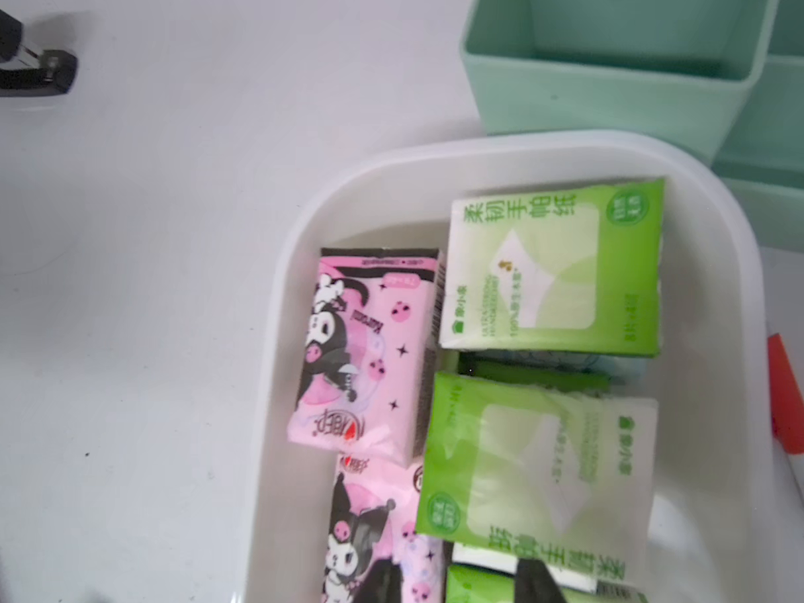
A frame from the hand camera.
Operator: If you numbered the light green pack seen at x=552, y=280 and the pink pack seen at x=362, y=405 from right to left, which would get number 1: the light green pack seen at x=552, y=280 or the pink pack seen at x=362, y=405?
Robot: the light green pack
Operator: Would you need to subtract from the light green pack seen at x=552, y=280's x-coordinate to reach the centre's x?
Robot: yes
